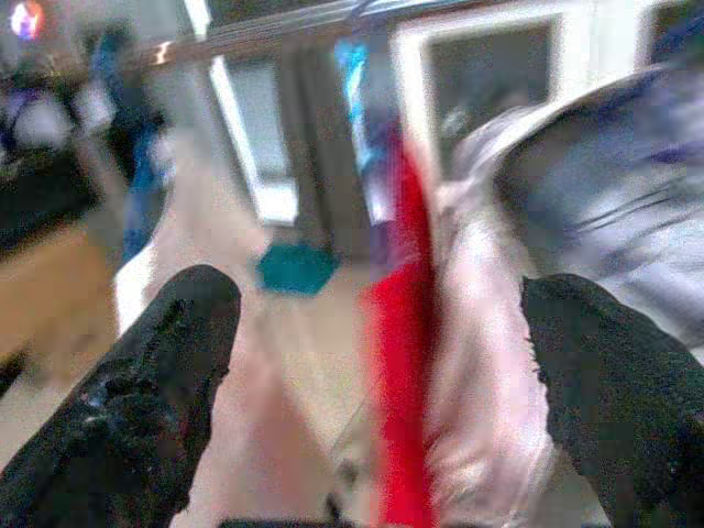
(1) Which is the closer of the two, the surface at (518,69) or the surface at (662,462)?
1. the surface at (662,462) 2. the surface at (518,69)
Solution: 1
(2) the camera and the surface at (538,296) more than 0.053 meters apart?
1. No 2. Yes
Solution: 2
(3) depth of the surface at (565,308)
1. 0.088 meters 2. 0.028 meters 3. 0.050 meters
Solution: 1
(4) Tell me the distance between the surface at (518,69) and the surface at (565,308).
1. 0.884 meters 2. 1.589 meters 3. 2.857 meters 4. 0.491 meters
Solution: 1
